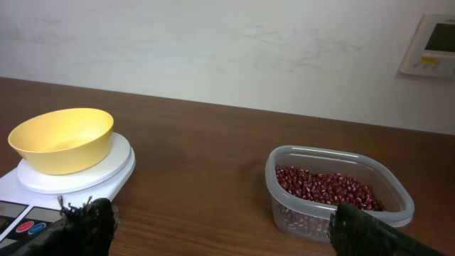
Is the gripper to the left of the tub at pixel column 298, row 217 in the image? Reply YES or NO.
YES
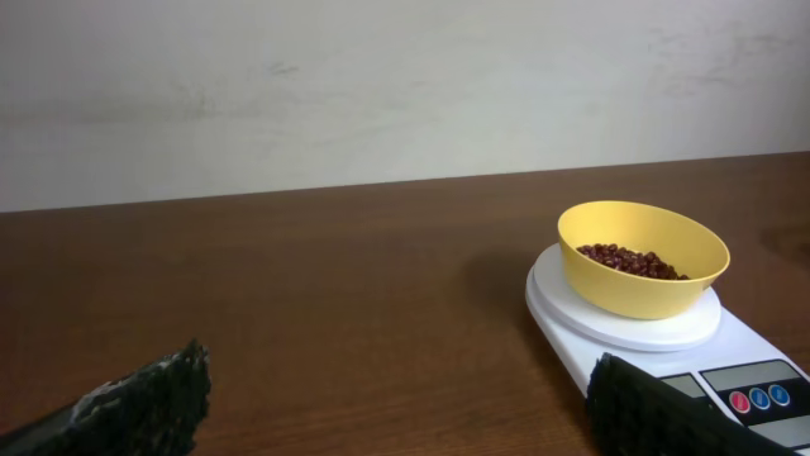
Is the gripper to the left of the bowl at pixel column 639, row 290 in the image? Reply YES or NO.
YES
